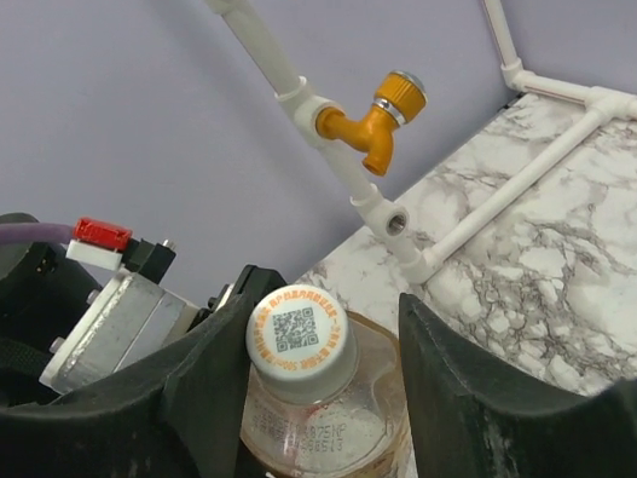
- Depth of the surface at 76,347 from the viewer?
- I'd estimate 15.6 cm.
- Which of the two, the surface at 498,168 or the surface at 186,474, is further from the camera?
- Looks like the surface at 498,168.
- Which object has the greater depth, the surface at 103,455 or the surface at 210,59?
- The surface at 210,59.
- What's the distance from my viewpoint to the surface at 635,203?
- The depth is 54.2 cm.
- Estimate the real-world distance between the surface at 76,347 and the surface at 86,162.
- Estimated: 50.2 cm.
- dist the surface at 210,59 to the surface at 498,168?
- Roughly 43.1 cm.
